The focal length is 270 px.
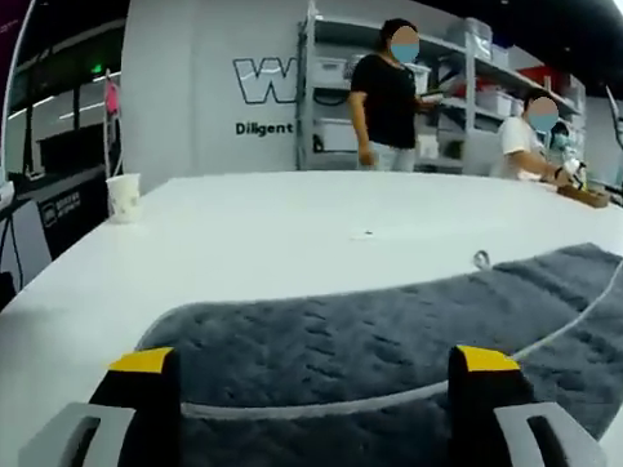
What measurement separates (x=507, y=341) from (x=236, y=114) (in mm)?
2587

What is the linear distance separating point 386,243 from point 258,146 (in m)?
2.325

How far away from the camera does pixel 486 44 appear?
1.888 meters

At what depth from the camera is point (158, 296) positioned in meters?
0.233

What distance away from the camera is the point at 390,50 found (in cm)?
126.1

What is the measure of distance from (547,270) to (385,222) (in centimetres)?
27.1

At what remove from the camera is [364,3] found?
6.754 ft

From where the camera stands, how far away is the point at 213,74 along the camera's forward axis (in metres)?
2.105

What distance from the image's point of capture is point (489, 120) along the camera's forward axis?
2.405m

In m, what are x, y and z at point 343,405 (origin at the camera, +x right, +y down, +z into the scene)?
(0.018, 0.096, 0.131)

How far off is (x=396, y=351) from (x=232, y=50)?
2717 mm

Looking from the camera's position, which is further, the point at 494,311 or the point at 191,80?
the point at 191,80

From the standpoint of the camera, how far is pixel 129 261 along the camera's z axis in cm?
29.6

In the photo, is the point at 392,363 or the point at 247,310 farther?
the point at 247,310

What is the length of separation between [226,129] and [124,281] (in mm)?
2378

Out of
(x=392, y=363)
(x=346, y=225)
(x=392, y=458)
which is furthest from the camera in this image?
(x=346, y=225)

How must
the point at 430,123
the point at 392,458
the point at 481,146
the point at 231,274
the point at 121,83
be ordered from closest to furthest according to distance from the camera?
the point at 392,458 < the point at 231,274 < the point at 481,146 < the point at 121,83 < the point at 430,123

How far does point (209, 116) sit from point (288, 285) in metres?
2.450

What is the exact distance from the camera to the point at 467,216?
48.4 cm

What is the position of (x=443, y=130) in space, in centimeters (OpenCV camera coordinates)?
(142.2, -110.8, 257.5)

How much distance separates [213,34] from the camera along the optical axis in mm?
1949

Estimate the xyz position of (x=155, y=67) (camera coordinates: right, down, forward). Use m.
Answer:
(-1.382, -1.459, 1.802)

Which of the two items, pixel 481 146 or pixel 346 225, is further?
pixel 481 146
